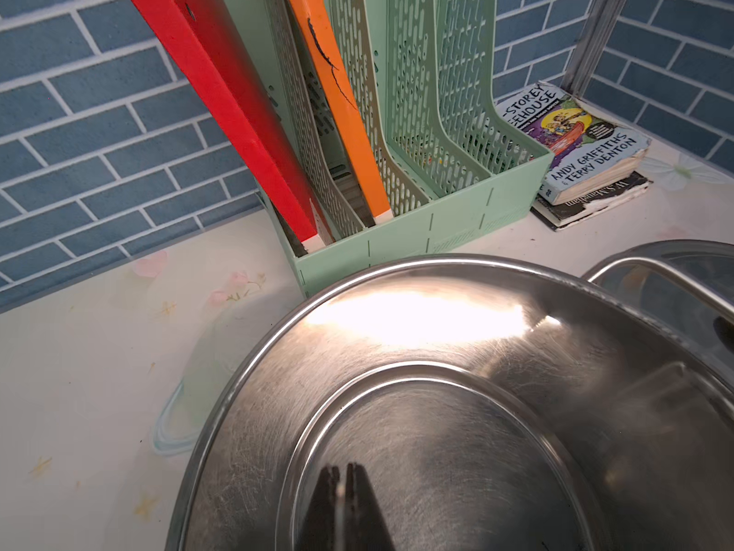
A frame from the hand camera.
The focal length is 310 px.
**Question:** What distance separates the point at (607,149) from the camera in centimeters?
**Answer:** 43.7 centimetres

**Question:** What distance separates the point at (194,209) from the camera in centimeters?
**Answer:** 48.1 centimetres

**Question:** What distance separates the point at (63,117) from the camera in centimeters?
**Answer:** 34.2 centimetres

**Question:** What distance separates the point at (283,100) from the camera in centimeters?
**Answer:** 44.8 centimetres

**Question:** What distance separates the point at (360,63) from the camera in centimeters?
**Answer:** 38.7 centimetres

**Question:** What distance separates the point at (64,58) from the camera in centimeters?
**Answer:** 31.6 centimetres

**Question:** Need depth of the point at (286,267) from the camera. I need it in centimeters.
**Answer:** 42.2 centimetres

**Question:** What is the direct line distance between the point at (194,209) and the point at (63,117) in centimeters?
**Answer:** 17.4 centimetres

